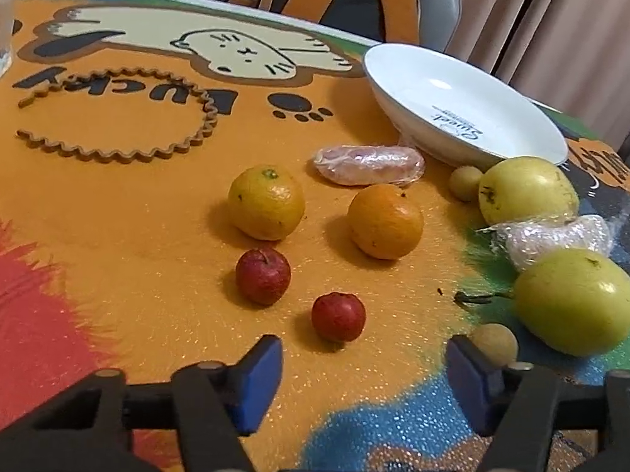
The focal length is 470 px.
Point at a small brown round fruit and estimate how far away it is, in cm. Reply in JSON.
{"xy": [495, 340], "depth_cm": 21.9}
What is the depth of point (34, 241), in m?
0.188
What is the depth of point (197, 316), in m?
0.197
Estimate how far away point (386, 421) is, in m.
0.191
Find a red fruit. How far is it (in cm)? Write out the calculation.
Location: (261, 272)
Edges: (237, 262), (287, 287)
Apparent size = sqrt((287 - 237)**2 + (287 - 262)**2) = 56 px
Real size ~ 2.6 cm
Distance = focal length * real size / apparent size = 470 * 2.6 / 56 = 21.8 cm
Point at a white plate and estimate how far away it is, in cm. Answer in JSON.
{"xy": [464, 116], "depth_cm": 45.2}
